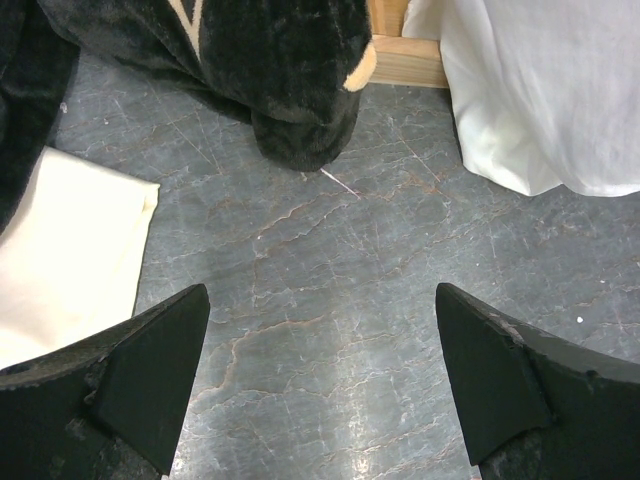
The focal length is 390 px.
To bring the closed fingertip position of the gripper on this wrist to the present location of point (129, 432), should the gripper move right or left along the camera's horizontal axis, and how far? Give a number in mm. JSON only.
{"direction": "left", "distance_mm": 43}

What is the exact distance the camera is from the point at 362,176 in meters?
0.375

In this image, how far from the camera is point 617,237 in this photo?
0.445 meters

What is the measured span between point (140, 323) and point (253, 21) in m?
0.219

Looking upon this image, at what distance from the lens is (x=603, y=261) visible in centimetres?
43.4

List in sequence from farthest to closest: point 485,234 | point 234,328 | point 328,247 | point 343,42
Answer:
1. point 485,234
2. point 328,247
3. point 234,328
4. point 343,42

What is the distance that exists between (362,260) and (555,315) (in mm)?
221

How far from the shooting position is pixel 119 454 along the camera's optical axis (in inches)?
3.31

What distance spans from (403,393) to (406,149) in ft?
0.767

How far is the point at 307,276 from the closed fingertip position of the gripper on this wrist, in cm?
20.0

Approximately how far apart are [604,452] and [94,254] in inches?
13.00

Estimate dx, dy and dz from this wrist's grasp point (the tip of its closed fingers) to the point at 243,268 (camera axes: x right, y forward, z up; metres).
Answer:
(-0.068, 0.186, -0.006)

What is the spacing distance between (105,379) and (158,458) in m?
0.039

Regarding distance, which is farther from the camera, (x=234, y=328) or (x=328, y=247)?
(x=328, y=247)

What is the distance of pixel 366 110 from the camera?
1.269 feet

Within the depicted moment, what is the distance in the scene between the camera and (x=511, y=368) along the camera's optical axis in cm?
8.7

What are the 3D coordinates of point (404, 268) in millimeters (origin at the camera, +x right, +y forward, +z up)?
(75, 372, -28)

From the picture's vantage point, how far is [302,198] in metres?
0.357

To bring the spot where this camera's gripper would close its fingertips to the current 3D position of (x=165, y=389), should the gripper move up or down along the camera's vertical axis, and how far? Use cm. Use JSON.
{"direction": "down", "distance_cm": 2.3}

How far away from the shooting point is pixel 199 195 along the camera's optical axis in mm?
335

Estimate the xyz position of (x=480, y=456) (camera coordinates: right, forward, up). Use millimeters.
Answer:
(42, 106, -60)

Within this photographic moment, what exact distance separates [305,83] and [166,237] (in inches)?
6.59

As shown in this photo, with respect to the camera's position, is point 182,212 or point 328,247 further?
point 328,247

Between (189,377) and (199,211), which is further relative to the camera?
(199,211)

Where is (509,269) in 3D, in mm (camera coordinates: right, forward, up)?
(189, 401, -31)

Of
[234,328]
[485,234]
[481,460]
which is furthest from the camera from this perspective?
[485,234]

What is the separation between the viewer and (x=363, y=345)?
35.1 cm
